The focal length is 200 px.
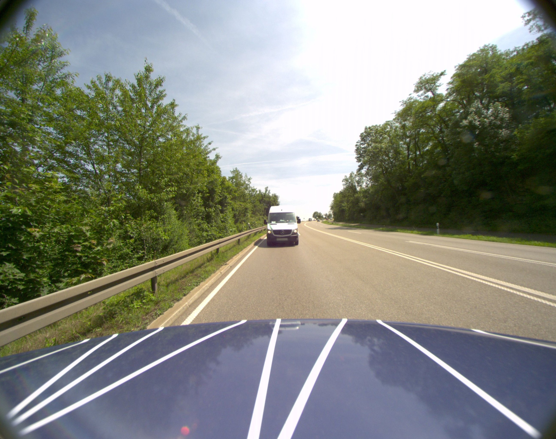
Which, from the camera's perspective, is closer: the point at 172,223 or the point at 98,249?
the point at 98,249

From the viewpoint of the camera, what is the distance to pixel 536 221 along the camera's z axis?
1575cm

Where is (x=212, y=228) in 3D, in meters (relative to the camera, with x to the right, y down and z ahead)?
(-4.66, 0.47, 13.77)

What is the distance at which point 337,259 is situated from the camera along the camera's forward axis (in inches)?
314

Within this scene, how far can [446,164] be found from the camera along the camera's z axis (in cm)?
2673

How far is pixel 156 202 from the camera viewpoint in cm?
770

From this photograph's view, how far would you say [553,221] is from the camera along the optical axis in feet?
47.9

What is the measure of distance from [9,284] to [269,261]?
6334 mm

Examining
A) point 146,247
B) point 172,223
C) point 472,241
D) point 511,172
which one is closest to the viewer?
point 146,247

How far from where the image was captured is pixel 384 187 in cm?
3732

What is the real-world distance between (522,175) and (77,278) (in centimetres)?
3092

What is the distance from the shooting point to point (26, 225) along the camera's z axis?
10.3ft

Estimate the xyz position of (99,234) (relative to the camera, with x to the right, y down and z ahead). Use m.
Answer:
(-4.47, 0.31, 4.87)

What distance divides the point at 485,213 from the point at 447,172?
685 centimetres

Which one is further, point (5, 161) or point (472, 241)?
point (472, 241)

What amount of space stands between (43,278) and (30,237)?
72 cm

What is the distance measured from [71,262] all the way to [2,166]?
2.21m

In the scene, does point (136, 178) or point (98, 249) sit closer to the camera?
point (98, 249)

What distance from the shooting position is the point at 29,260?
3320mm

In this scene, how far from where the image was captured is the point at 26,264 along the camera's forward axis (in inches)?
126

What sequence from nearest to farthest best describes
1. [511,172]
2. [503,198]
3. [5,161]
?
[5,161] < [511,172] < [503,198]

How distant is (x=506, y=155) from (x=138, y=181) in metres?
27.1

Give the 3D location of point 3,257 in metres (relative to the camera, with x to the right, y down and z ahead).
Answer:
(-4.19, 0.54, 2.96)
